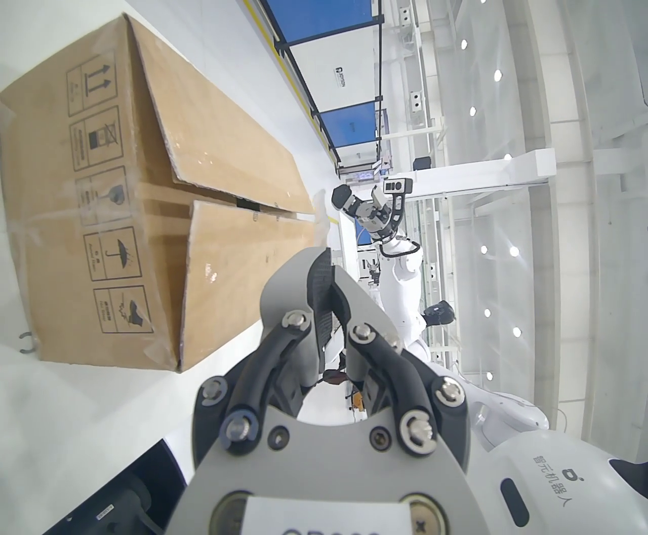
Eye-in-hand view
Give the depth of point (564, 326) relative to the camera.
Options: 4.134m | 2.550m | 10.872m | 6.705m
4.134m
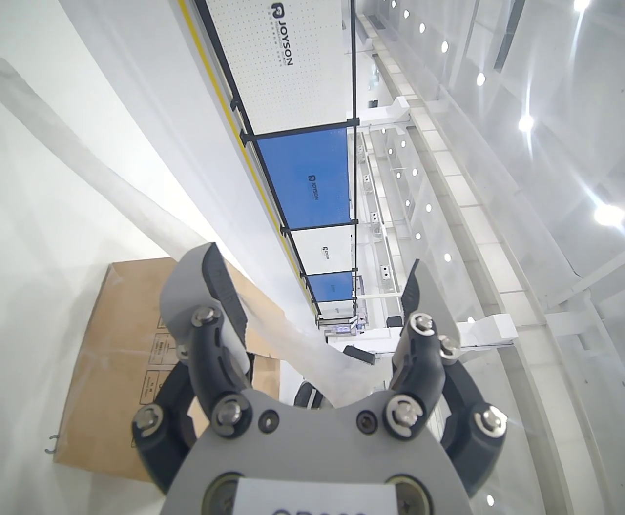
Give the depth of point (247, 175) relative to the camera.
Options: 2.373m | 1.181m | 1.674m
2.373m
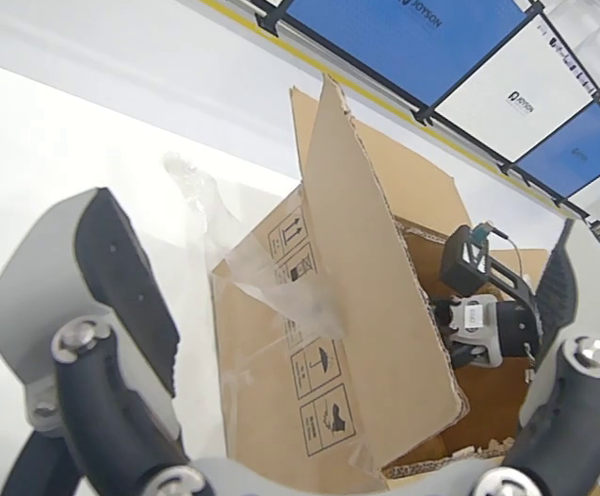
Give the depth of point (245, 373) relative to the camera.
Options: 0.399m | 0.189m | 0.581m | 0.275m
0.399m
